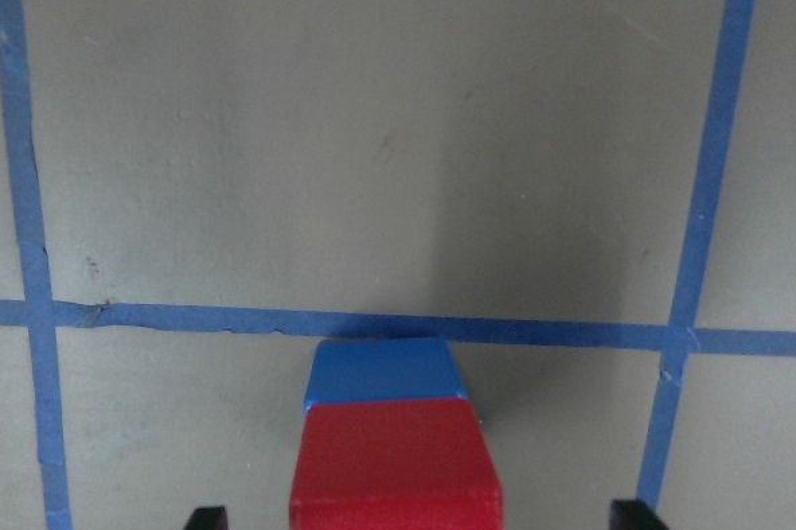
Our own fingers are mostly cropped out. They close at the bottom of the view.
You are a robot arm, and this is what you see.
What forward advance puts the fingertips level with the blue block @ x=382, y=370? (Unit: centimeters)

Looks like 4.9 cm.

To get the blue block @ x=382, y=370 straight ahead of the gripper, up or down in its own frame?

Shift up.

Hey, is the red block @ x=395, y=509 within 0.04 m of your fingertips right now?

Yes

